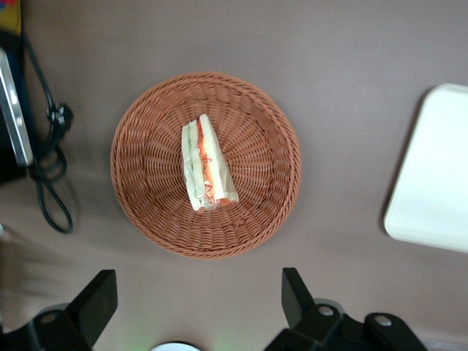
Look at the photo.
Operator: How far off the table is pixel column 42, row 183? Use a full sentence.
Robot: Pixel column 42, row 183 is 18 millimeters above the table.
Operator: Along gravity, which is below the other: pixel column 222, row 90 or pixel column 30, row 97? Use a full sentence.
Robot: Of pixel column 222, row 90 and pixel column 30, row 97, pixel column 30, row 97 is lower.
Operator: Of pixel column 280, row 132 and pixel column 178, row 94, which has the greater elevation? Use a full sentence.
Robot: The one that's higher is pixel column 280, row 132.
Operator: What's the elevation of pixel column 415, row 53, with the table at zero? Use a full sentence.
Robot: Measured up from the table, pixel column 415, row 53 is at 0 millimeters.
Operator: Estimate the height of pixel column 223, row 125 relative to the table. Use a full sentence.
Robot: Relative to the table, the height of pixel column 223, row 125 is 19 millimeters.
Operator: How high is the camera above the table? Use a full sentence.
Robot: The camera is 478 millimeters above the table.
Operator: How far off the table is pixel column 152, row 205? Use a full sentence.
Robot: Measured up from the table, pixel column 152, row 205 is at 22 millimeters.
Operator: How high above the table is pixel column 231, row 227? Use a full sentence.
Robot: Pixel column 231, row 227 is 19 millimeters above the table.
